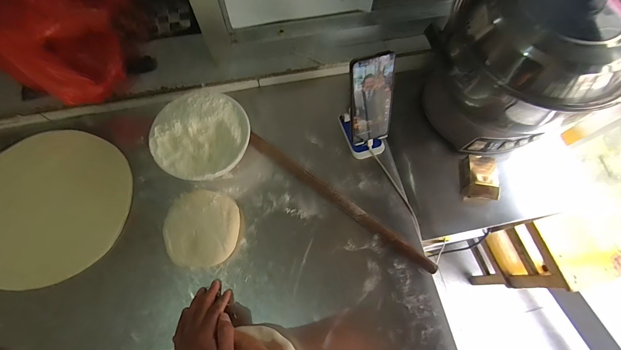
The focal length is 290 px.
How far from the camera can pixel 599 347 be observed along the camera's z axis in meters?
1.051

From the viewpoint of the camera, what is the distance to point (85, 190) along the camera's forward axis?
1.959 ft

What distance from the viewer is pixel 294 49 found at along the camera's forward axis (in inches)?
25.37

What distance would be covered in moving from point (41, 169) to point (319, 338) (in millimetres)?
641

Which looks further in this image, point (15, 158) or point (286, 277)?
point (15, 158)

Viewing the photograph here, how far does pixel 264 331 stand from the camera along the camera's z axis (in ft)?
1.577

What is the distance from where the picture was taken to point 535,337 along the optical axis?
1.317m

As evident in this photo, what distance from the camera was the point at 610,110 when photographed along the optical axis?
0.827m

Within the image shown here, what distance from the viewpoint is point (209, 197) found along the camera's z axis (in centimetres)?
52.9

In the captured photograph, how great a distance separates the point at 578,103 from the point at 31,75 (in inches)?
35.53

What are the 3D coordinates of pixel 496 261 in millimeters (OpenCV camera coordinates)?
(686, 320, 1077)

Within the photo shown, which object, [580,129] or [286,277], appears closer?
[286,277]

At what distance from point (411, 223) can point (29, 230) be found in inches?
28.86

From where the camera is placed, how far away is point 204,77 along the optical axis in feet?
2.106

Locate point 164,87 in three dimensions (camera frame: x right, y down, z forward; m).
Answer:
(-0.307, -0.183, 0.613)

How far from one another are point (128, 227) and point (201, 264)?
180mm

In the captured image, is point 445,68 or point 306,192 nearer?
point 445,68

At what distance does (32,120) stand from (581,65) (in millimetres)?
1010

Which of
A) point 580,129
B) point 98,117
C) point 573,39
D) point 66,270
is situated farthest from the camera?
point 580,129

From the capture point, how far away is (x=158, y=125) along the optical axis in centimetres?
52.6

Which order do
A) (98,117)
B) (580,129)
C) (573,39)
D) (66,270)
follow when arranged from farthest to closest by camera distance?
(580,129), (98,117), (66,270), (573,39)

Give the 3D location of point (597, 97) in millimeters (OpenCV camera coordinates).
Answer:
(448, -120, 454)

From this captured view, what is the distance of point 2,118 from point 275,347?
0.699 m
